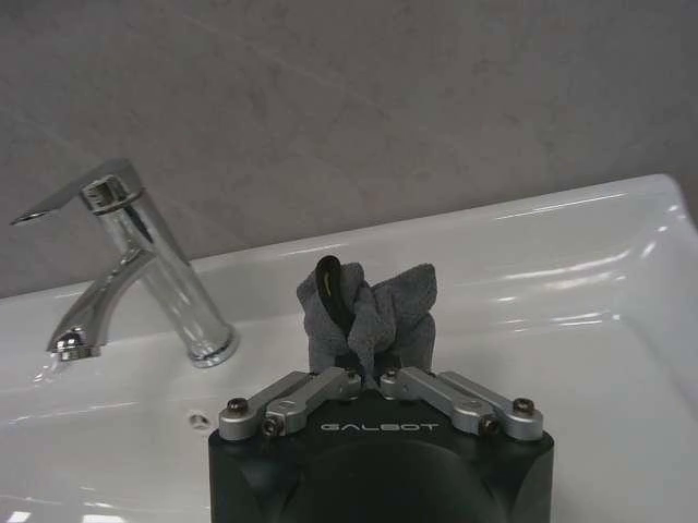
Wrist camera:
Let me know the depth of the point at (29, 410). No need to be exact.
41 cm
Give me the direct distance from the point at (29, 410) to the point at (525, 136). No need to be exact.
51 cm
By how much does the camera's distance to the point at (16, 109) exceed its distance to the point at (549, 36)? No need to be exact.
7 cm
camera to the point at (558, 300) distance pls
No need to be exact.
32 cm
Along the viewing direction, how far away is the point at (344, 137)? No need to be exact.
35 cm
I'd like to know the distance between the point at (344, 137) and the point at (425, 95). No need to be exact.
7 cm
